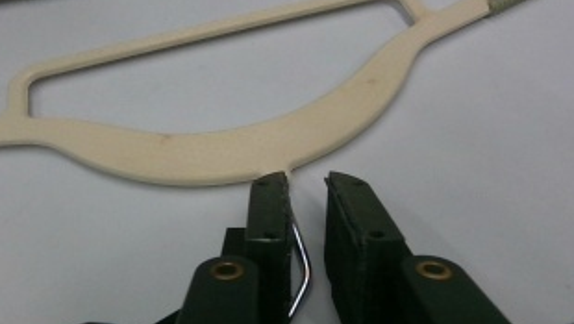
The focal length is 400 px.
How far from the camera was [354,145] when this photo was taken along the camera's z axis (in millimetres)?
125

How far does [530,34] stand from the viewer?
154 mm

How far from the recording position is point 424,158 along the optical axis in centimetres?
12.2

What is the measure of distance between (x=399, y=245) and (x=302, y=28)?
108 millimetres

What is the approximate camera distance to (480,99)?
13.5 cm

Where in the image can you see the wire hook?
(306, 269)

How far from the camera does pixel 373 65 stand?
0.462ft

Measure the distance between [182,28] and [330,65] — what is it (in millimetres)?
57

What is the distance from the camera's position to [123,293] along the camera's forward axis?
0.10m

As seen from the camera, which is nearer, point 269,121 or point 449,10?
point 269,121

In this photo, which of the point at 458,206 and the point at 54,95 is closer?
the point at 458,206

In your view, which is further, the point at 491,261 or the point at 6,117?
the point at 6,117

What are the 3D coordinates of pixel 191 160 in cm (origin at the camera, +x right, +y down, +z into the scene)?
(-2.8, 0.0, 11.8)

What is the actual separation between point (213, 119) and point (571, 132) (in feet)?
0.37

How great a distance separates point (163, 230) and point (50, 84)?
0.07 metres

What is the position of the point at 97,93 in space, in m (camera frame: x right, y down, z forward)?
(-0.065, -0.023, 0.136)

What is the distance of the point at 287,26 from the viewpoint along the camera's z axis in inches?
6.14

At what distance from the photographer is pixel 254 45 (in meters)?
0.15
